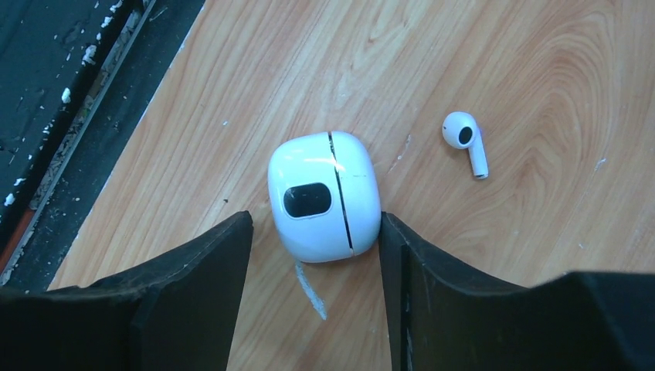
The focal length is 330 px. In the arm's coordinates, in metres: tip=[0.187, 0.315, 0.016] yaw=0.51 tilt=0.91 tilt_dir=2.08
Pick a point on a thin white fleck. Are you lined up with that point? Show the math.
Thin white fleck: at (310, 293)
Spot straight below the gripper: (310, 223)
Gap right in the image ≈ -0.001 m
Gap up in the image ≈ -0.033 m
Image right, in the arm's axes = (cos(yaw), sin(yaw)) = (cos(0.51), sin(0.51)) = (0.873, 0.488)
Image up, in the arm's axes = (-sin(yaw), cos(yaw)) = (-0.488, 0.873)
Move = gap right × image right + gap up × image up = -0.001 × (0.873, 0.488) + (-0.033) × (-0.488, 0.873) = (0.015, -0.029) m
Target = tip + move = (0.187, 0.315) + (0.015, -0.029) = (0.202, 0.286) m
Distance to move = √(0.015² + (-0.029)²) = 0.033 m
Lined up (within 0.02 m)? 0.033 ≥ 0.02, so no
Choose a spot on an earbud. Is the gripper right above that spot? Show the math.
Earbud: at (460, 131)
Spot straight below the gripper: (310, 223)
Gap right in the image ≈ 0.063 m
Gap up in the image ≈ 0.038 m
Image right, in the arm's axes = (cos(yaw), sin(yaw)) = (cos(0.51), sin(0.51)) = (0.873, 0.488)
Image up, in the arm's axes = (-sin(yaw), cos(yaw)) = (-0.488, 0.873)
Move = gap right × image right + gap up × image up = 0.063 × (0.873, 0.488) + 0.038 × (-0.488, 0.873) = (0.036, 0.064) m
Target = tip + move = (0.187, 0.315) + (0.036, 0.064) = (0.223, 0.379) m
Distance to move = √(0.036² + 0.064²) = 0.073 m
Lined up (within 0.02 m)? 0.073 ≥ 0.02, so no
